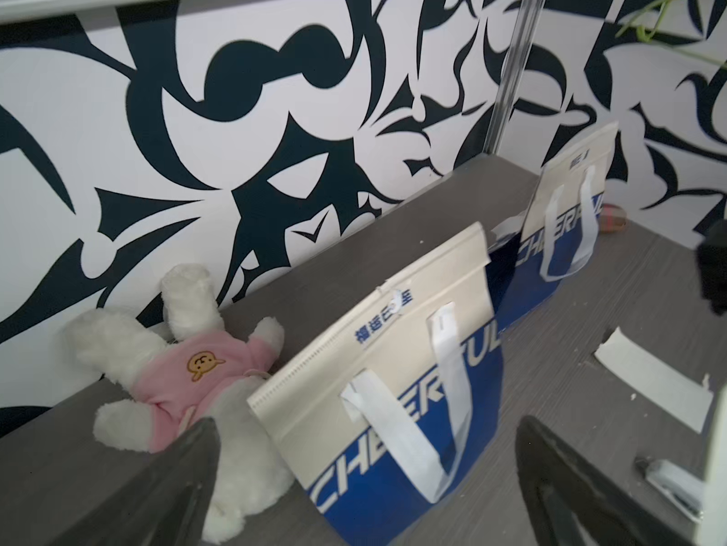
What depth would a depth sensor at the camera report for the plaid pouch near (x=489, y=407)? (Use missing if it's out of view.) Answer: missing
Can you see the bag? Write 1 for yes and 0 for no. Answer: 1
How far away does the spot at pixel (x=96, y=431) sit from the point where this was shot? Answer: Approx. 0.300 meters.
